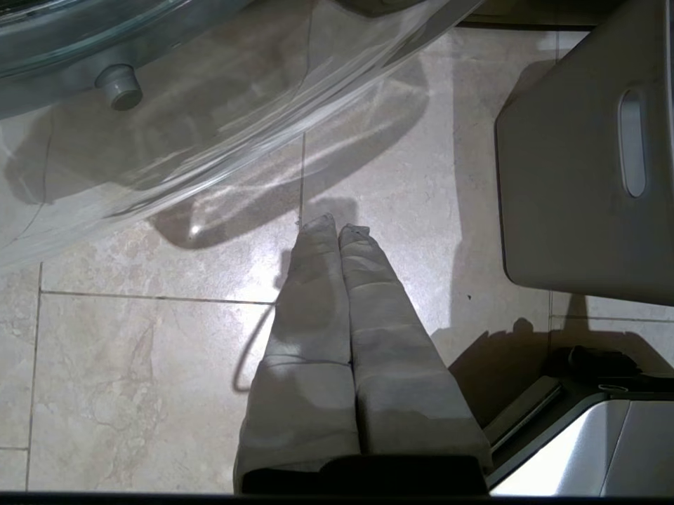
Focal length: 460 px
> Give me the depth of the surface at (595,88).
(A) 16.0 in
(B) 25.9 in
A
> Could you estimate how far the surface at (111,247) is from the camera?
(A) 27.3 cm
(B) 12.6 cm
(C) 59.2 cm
C
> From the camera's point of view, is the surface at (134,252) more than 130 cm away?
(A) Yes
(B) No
B
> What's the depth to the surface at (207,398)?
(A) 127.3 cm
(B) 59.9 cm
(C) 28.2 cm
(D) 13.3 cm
B
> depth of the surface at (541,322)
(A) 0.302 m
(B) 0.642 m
B
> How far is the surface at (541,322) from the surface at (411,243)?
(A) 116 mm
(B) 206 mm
B
